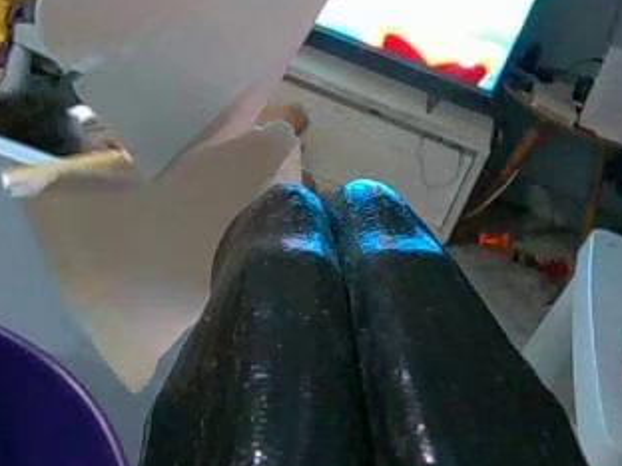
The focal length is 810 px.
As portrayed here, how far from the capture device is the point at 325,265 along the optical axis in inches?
2.86

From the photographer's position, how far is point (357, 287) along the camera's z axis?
0.235ft

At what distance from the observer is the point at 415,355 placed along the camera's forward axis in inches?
2.52

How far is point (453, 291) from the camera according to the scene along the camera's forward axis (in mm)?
72

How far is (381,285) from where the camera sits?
2.78 inches

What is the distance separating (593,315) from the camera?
3.099ft

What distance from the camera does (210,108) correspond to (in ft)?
0.43

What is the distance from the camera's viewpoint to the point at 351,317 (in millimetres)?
69

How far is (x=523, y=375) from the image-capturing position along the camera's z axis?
0.219ft
